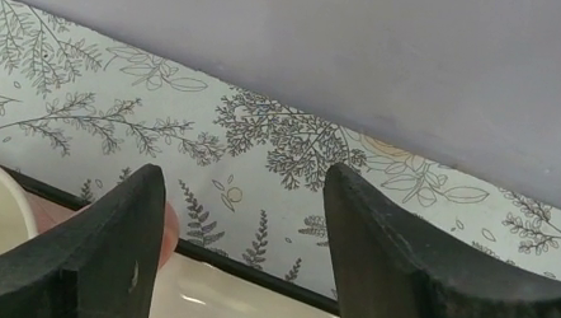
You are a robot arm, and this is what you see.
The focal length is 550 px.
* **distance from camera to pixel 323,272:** 252 mm
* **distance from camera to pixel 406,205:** 267 mm
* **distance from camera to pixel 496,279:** 74 mm
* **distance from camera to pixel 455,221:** 264 mm
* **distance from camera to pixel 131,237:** 107 mm
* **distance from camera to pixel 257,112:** 287 mm
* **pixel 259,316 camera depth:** 241 mm
